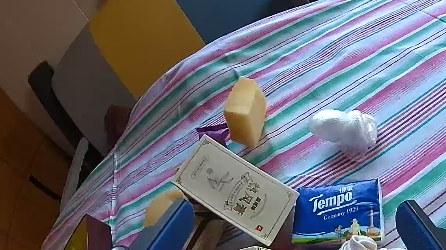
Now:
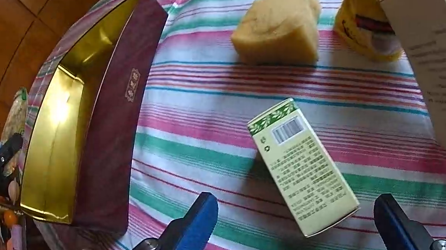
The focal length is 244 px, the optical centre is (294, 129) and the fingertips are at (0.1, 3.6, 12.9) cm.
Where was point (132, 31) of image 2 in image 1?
[93, 244]
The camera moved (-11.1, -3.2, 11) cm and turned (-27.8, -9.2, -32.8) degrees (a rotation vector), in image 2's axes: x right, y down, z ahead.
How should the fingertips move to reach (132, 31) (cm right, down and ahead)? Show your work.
In image 1: (93, 244)
Lens distortion: too large to triangulate
Estimated depth: about 20.0 cm
Right of the camera: about -17.1 cm
Down from the camera: about -10.3 cm
From the fingertips = (right, down, depth) - fingertips = (-17.1, -10.3, 20.0) - (0.1, 3.6, 12.9) = (-17.2, -13.9, 7.1) cm
Between the fingers? no
